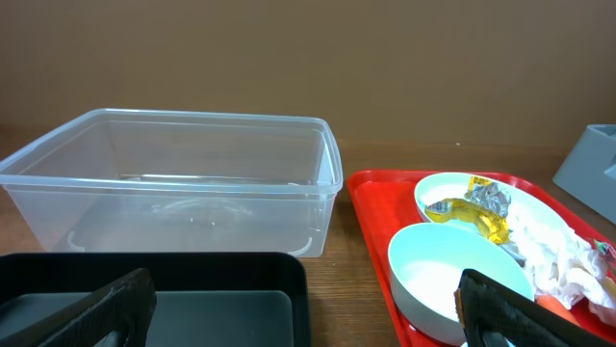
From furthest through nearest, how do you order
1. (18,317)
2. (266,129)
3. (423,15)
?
1. (423,15)
2. (266,129)
3. (18,317)

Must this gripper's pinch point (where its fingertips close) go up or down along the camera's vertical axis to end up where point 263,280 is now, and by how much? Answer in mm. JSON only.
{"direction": "down", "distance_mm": 63}

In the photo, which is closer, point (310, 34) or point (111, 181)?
point (111, 181)

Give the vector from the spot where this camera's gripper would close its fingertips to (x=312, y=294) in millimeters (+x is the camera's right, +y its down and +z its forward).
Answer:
(5, 81, 203)

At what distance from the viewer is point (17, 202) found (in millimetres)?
275

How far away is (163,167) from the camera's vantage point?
45.2 centimetres

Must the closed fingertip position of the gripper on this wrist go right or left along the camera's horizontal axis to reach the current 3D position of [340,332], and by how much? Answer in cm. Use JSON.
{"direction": "right", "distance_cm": 2.8}

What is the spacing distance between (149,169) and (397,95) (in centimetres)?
44.6

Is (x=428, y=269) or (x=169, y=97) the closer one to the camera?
(x=428, y=269)

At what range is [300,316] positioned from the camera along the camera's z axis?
0.827 feet

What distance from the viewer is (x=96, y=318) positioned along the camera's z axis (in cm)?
7.0

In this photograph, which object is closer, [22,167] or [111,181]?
[111,181]

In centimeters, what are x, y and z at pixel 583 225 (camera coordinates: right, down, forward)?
(35.5, 6.5, 39.8)

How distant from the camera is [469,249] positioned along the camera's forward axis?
0.314 meters

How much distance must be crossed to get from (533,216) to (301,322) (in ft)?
1.180

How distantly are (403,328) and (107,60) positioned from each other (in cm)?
60.2

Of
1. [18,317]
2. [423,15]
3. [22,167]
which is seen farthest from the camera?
[423,15]

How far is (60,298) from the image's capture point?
10.71 inches

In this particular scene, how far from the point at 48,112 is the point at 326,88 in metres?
0.520

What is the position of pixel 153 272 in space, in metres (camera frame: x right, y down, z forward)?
(-0.138, 0.087, 0.277)

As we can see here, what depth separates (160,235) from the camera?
317 mm

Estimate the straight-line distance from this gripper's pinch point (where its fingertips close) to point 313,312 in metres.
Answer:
0.206

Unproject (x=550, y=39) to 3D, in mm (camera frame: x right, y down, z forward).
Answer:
(431, -242, 551)

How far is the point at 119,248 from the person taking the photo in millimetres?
326

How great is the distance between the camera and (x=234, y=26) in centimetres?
51.6

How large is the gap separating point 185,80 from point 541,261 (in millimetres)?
581

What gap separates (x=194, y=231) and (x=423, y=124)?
0.491 metres
